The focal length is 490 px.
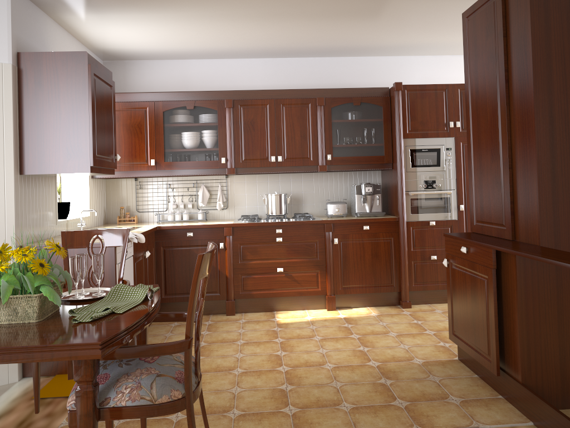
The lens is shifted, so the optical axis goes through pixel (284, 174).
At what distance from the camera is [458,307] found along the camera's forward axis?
2.95 metres

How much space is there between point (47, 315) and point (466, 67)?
2.71 metres

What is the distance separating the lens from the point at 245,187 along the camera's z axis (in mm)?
5002

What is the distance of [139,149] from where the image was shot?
4.49 meters

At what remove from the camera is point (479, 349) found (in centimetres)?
270

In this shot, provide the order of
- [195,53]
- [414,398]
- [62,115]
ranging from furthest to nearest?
1. [195,53]
2. [62,115]
3. [414,398]

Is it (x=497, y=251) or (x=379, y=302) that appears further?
(x=379, y=302)

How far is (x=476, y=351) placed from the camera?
2731 mm

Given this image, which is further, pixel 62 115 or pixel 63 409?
pixel 62 115

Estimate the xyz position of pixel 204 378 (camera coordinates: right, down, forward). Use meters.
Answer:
(-0.48, 1.22, 2.93)

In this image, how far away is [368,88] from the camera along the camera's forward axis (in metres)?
4.65

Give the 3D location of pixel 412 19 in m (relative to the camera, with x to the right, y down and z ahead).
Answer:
(1.03, -1.26, 3.98)

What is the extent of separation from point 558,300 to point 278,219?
8.15 feet

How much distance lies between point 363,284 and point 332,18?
2331 mm

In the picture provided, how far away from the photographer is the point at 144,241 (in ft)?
11.5

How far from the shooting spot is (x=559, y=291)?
2.41 metres

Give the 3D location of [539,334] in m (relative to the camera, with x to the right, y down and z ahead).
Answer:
(1.24, 0.78, 2.40)

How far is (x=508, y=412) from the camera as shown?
2383 millimetres

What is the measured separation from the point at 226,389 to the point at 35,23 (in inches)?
108

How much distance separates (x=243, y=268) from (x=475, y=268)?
223 centimetres

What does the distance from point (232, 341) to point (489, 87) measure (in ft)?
8.07

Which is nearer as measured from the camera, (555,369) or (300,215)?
(555,369)

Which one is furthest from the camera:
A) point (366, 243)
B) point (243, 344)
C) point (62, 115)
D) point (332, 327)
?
point (366, 243)
